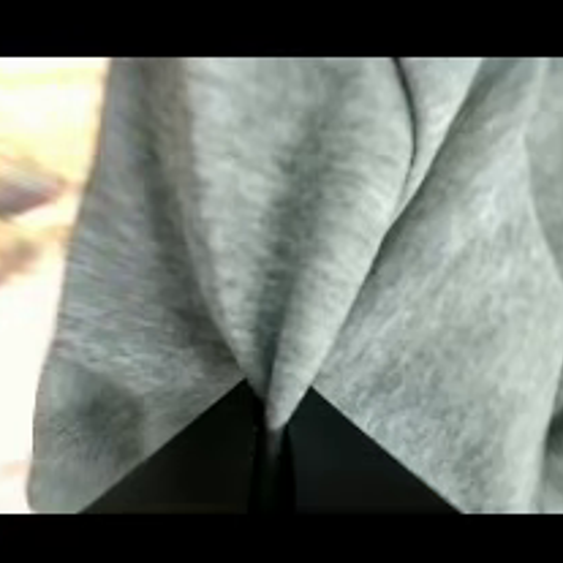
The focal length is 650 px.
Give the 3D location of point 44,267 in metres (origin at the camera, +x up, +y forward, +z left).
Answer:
(0.004, 0.194, 0.071)

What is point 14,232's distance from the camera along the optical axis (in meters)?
0.19

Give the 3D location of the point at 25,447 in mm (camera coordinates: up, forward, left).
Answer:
(-55, 213, 85)

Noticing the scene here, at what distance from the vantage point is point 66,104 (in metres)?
0.18

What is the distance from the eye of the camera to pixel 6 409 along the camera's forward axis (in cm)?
20.6

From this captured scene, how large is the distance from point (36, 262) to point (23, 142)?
0.04 metres

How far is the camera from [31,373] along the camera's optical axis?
0.20 m

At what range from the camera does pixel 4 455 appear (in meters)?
0.21

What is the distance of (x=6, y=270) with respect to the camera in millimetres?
192

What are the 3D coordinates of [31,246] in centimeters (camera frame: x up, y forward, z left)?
(1.0, 19.0, 7.4)

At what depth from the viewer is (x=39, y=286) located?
0.642ft

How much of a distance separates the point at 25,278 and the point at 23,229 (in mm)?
16

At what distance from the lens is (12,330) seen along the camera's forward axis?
19.8cm

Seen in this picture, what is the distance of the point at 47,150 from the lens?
0.18 metres

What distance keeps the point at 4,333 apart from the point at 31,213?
4.0 centimetres
